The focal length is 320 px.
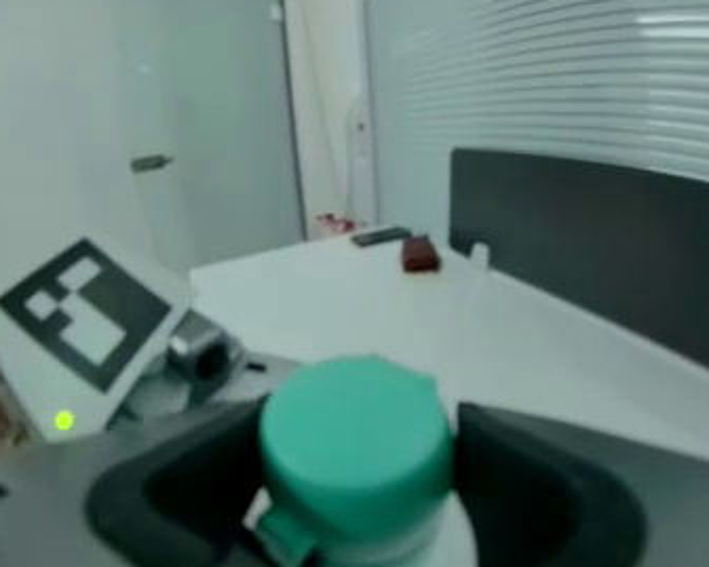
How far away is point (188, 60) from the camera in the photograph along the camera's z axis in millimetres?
1335

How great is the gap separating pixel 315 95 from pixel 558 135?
78.08 inches

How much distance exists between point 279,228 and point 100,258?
1897 mm

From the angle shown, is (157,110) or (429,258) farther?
(157,110)

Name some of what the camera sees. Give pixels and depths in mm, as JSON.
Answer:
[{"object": "lid", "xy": [351, 445], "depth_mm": 77}]

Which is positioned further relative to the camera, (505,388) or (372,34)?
(372,34)

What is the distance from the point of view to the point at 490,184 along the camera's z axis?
1.891 ft

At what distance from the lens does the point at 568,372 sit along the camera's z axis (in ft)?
1.24

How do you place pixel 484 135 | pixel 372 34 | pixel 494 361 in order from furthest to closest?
1. pixel 372 34
2. pixel 484 135
3. pixel 494 361

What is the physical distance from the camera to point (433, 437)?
3.08 inches

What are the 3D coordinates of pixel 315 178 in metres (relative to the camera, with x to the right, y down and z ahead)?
(-0.289, -0.776, 2.234)

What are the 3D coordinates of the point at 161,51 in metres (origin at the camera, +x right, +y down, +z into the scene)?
(-1.030, -1.208, 1.258)

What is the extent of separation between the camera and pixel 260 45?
146.0cm

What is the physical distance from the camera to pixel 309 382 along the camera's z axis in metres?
0.09

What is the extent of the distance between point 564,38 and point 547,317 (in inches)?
18.42

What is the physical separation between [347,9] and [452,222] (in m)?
2.14

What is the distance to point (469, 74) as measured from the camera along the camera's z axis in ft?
1.85

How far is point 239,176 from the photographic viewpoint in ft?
5.61
